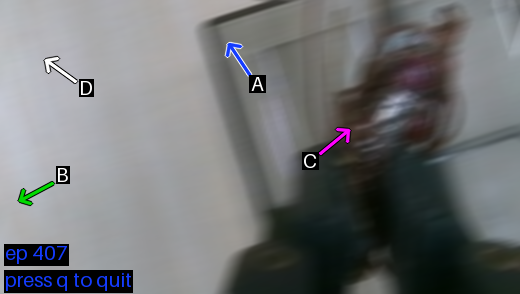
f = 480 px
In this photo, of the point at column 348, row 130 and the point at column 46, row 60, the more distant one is the point at column 46, row 60.
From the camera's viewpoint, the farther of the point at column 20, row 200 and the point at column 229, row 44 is the point at column 20, row 200.
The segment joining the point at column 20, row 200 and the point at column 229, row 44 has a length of 105 millimeters.
